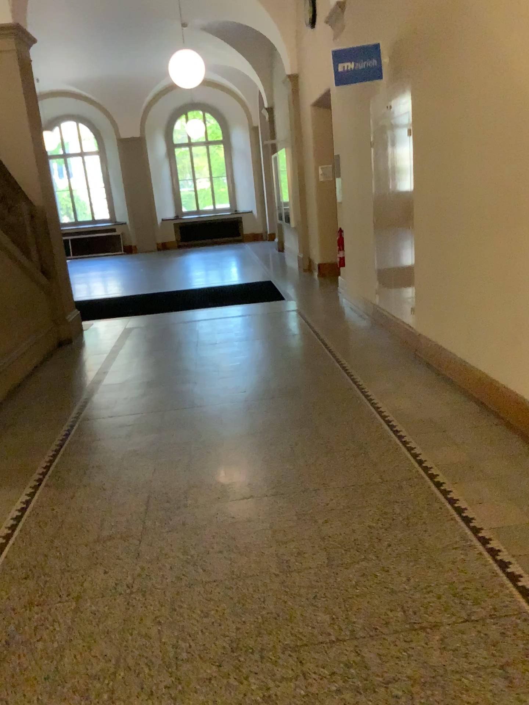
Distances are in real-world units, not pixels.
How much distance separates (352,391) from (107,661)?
264cm

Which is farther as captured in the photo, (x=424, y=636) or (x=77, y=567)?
(x=77, y=567)

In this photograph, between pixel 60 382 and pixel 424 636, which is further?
pixel 60 382

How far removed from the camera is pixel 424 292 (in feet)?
15.3

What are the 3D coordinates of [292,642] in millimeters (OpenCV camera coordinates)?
(96, 995, 1968)

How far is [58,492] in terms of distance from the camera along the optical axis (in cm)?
312

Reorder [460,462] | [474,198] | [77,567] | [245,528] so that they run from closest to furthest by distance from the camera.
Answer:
[77,567] → [245,528] → [460,462] → [474,198]

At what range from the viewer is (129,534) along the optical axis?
2.68 metres

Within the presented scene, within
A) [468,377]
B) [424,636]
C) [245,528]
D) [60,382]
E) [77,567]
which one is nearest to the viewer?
[424,636]

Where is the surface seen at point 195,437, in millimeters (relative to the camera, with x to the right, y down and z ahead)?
(-426, 587, 3699)

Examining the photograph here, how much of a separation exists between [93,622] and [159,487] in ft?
3.26

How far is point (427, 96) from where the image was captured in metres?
4.19

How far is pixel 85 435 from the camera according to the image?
3877 mm

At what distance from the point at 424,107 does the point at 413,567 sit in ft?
10.9

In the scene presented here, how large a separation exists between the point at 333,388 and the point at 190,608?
7.80ft

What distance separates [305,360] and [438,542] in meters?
2.68

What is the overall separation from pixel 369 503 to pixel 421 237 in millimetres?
2552

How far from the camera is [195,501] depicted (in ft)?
9.63

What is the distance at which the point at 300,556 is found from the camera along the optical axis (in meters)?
2.42

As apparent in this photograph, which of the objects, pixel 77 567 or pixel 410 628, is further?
pixel 77 567

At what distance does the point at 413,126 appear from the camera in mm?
4570

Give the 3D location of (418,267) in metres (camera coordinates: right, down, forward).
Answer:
(1.24, -0.62, 4.70)

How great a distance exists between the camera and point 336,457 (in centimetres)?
326
